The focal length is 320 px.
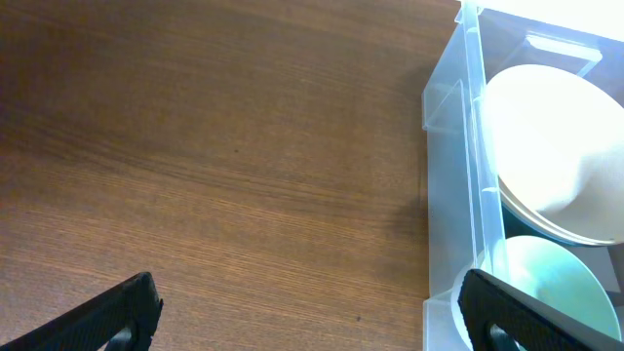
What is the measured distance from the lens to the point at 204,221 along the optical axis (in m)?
0.32

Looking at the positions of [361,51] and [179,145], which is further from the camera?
[361,51]

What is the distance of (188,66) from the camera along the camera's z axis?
0.40 meters

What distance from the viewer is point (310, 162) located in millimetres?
361

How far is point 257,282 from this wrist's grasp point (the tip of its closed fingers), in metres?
0.22

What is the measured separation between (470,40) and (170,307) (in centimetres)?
36.1

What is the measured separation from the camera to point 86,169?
1.059ft

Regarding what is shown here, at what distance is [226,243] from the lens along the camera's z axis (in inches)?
12.23

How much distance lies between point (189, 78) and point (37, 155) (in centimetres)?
17.7

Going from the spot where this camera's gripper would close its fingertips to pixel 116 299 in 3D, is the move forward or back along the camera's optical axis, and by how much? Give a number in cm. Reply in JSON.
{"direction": "back", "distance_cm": 2.0}

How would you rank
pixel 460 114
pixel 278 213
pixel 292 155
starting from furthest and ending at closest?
pixel 292 155, pixel 278 213, pixel 460 114

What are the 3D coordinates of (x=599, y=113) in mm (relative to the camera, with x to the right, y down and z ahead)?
(331, -73, 362)

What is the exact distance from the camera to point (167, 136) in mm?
350

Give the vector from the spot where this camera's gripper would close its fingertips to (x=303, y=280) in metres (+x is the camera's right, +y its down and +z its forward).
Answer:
(-0.008, 0.067, 0.211)

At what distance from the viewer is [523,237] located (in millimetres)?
278

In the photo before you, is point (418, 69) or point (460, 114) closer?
point (460, 114)

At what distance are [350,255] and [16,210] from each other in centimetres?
32.4

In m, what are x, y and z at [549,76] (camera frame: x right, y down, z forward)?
(0.272, -0.115, 0.360)

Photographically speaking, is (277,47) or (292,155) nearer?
(292,155)

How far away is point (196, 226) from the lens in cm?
31.3

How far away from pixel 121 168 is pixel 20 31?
0.24m

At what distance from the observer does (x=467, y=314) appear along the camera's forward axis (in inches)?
3.63

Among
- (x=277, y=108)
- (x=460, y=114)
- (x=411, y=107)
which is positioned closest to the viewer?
(x=460, y=114)

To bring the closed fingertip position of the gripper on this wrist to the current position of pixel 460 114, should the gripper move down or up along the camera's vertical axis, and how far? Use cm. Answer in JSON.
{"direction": "up", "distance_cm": 9.0}

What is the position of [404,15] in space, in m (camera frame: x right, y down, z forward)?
(0.143, -0.252, 0.492)

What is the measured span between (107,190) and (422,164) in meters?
0.35

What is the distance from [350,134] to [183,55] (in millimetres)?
235
